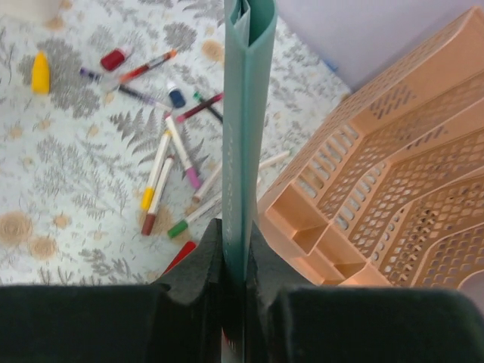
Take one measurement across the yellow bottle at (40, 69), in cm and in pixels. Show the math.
Real span ≈ 5.9 cm
Edges: (40, 51), (40, 93)
Apparent span = 93 − 51 = 42 px
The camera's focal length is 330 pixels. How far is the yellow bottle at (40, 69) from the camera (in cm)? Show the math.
Distance = focal length × real span ÷ apparent span = 330 × 5.9 ÷ 42 = 46.4 cm
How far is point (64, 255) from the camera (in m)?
0.410
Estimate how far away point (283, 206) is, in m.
0.498
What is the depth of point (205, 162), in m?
0.514
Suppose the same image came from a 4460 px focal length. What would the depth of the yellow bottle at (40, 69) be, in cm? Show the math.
Distance = focal length × real span ÷ apparent span = 4460 × 5.9 ÷ 42 = 626.5 cm
